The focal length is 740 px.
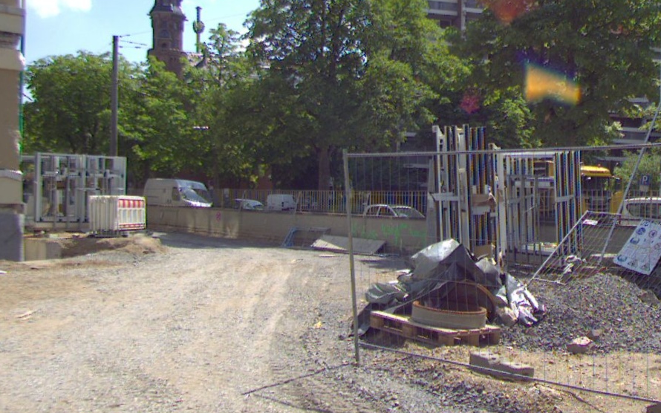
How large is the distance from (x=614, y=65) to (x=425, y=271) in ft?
53.1

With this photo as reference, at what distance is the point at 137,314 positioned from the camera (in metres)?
10.1

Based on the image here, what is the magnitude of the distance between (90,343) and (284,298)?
3872 millimetres

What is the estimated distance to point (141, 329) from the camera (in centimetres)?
904

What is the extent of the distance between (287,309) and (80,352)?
3254mm

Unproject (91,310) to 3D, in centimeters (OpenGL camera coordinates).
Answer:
(-320, -136, -1049)

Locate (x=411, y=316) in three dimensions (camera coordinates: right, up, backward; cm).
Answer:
(85, -111, -762)

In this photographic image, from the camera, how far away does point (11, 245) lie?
21135 mm

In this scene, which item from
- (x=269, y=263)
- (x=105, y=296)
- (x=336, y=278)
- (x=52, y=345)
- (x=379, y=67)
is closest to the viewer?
(x=52, y=345)

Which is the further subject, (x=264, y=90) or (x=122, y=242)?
(x=264, y=90)

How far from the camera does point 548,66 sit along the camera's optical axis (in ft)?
65.5

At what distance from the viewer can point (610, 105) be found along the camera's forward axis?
2078cm

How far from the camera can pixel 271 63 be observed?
109 ft

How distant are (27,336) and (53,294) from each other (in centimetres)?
353

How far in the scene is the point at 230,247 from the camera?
24.2m

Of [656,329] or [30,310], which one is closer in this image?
[656,329]

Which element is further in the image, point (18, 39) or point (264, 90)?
point (264, 90)

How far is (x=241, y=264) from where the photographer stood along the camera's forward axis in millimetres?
17226

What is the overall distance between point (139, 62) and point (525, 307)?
51.6 m

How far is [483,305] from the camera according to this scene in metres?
7.88

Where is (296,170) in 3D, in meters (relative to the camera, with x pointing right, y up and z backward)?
(-2.96, 3.23, -70.41)

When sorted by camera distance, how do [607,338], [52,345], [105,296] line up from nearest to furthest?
[607,338]
[52,345]
[105,296]

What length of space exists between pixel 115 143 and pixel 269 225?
21.8m
